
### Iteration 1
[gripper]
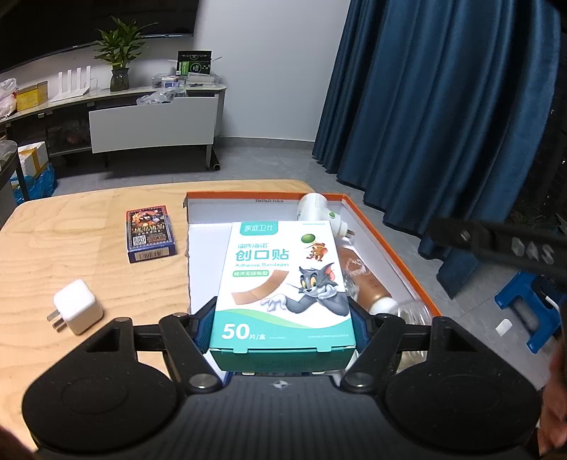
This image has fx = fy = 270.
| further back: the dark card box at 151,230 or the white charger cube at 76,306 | dark card box |
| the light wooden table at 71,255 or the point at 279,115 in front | light wooden table at 71,255 |
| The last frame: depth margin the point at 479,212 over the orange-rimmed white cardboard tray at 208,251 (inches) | 18 |

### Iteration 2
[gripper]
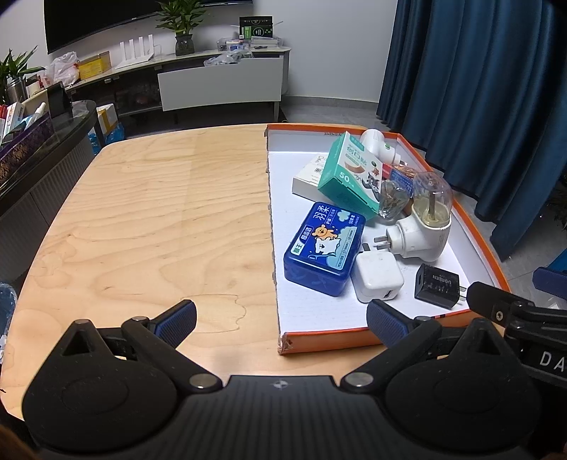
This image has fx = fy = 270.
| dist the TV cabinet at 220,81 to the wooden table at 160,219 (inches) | 43 |
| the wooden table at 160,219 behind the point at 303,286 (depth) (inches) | 2 |
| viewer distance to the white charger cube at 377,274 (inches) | 9 |
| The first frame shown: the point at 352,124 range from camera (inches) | 57 |
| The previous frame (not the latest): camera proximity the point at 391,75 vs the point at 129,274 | point at 129,274 |
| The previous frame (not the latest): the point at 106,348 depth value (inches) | 3 |
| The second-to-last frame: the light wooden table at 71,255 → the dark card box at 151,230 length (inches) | 5 |
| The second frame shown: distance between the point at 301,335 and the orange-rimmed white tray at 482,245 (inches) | 9 |
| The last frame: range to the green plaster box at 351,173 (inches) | 11 |
